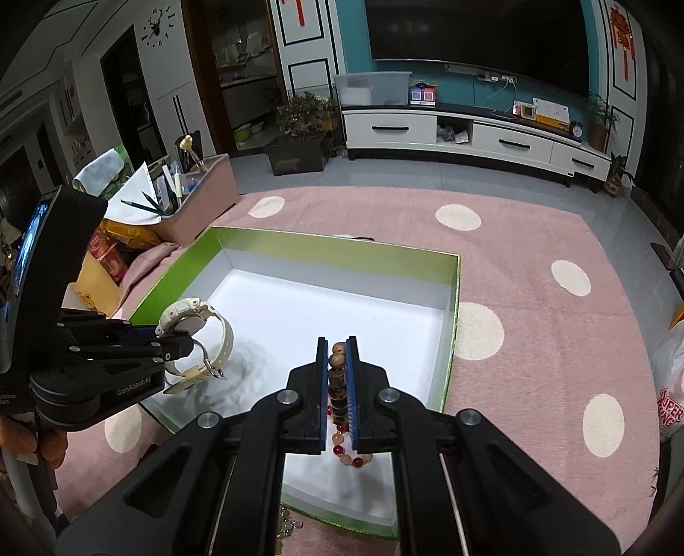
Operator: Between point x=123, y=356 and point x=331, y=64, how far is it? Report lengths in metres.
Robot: A string stretched from point x=331, y=64 to point x=123, y=356 would measure 2.061 m.
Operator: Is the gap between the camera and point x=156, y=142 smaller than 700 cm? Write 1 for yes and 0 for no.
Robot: 1
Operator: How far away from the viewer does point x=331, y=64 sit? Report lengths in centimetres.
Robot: Seen from the camera, point x=331, y=64 lies at a depth of 143.7 cm.
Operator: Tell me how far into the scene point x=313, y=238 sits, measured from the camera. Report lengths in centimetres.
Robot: The camera is separated from point x=313, y=238 by 24.2 cm.
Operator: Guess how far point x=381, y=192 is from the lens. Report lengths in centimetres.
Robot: From the viewpoint of this photo, point x=381, y=192 is 42.5 cm away.
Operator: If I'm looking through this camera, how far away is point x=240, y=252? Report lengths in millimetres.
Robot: Point x=240, y=252 sits 300 mm from the camera.
